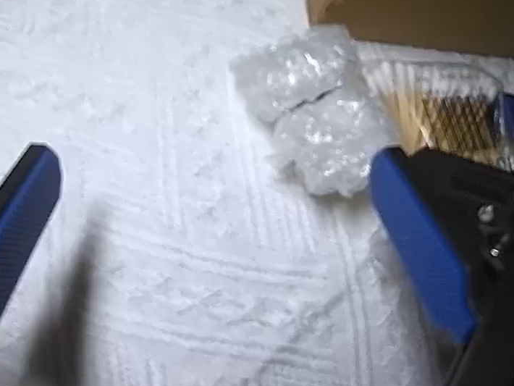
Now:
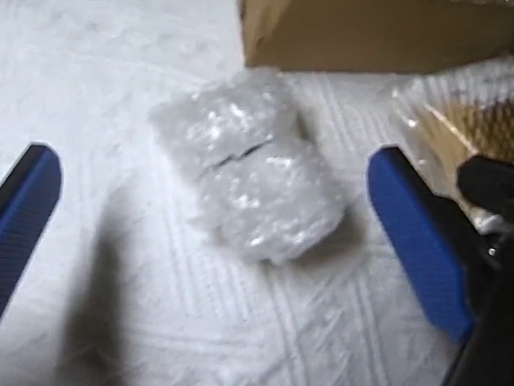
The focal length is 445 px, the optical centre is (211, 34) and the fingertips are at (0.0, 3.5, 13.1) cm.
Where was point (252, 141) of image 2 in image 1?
[324, 87]
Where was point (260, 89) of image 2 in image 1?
[330, 42]
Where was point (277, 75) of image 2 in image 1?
[345, 32]
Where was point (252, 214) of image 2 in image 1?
[324, 148]
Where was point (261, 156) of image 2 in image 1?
[332, 99]
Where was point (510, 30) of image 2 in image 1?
out of view
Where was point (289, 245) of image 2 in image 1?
[356, 177]
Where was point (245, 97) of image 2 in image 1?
[317, 49]
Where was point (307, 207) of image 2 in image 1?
[371, 143]
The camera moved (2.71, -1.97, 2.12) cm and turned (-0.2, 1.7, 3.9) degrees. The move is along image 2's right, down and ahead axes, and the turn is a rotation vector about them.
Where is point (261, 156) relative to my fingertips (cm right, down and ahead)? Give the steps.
In image 1: (332, 99)
Lens distortion: small
With the camera's turn undone = (332, 99) rotated by (0.2, -1.7, -3.9) degrees = (322, 89)
Disparity in y = 89 − 156 = -67 px
Pixels from centre = 89 − 34 = 55 px
Depth = (focal length × move down − pixels from centre × move ahead) ÷ disparity = (445 × (-1.97) − 55 × 2.12) ÷ (-67) = (-876.65 − 116.6) ÷ (-67) = -993.25 ÷ (-67) = 14.8 cm
Right of the camera = (x − centre x) × depth ÷ focal length = (261 − 211) × 14.8 ÷ 445 = 1.7 cm
Down from the camera = (y − centre y) × depth ÷ focal length = (156 − 34) × 14.8 ÷ 445 = 4.1 cm
From the fingertips = (right, down, depth) − fingertips = (1.7, 4.1, 14.8) − (0.0, 3.5, 13.1) = (1.7, 0.6, 1.7) cm
Between the fingers? maybe
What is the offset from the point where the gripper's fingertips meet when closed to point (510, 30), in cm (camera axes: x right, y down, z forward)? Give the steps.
In image 1: out of view, so can't triangulate
Depth by eye ≈ 16.4 cm
Right of the camera ≈ 13.2 cm
Down from the camera ≈ -0.2 cm
From the fingertips = (right, down, depth) − fingertips = (13.2, -0.2, 16.4) − (0.0, 3.5, 13.1) = (13.2, -3.7, 3.3) cm
Between the fingers? no
